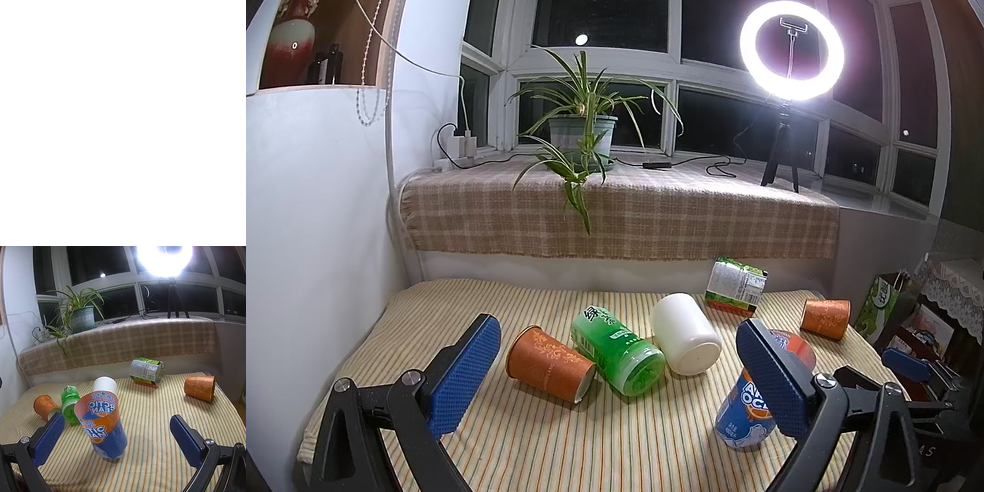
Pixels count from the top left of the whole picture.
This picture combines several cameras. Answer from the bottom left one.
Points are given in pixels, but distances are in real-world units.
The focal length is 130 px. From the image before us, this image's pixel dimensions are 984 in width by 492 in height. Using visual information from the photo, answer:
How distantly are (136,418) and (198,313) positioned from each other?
1.22 m

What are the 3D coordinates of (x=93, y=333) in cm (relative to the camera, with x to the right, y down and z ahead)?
(-10.8, -13.3, 44.8)

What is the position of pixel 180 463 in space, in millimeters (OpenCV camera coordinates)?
(107, 167, 165)

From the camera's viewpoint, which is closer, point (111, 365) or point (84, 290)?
point (111, 365)

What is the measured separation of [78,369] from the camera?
0.52 meters

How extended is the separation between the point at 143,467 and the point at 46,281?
144.6 cm

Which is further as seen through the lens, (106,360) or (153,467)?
(106,360)

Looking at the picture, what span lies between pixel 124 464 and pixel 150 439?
2.96 inches

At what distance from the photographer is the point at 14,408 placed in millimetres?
388

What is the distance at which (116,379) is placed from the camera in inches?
19.19

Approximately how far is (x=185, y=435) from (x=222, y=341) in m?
0.52

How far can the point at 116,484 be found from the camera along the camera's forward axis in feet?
0.49

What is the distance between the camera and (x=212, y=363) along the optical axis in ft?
1.47

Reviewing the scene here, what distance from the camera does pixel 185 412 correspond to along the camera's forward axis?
0.28m

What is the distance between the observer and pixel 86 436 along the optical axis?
0.26 meters

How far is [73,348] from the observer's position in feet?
1.57

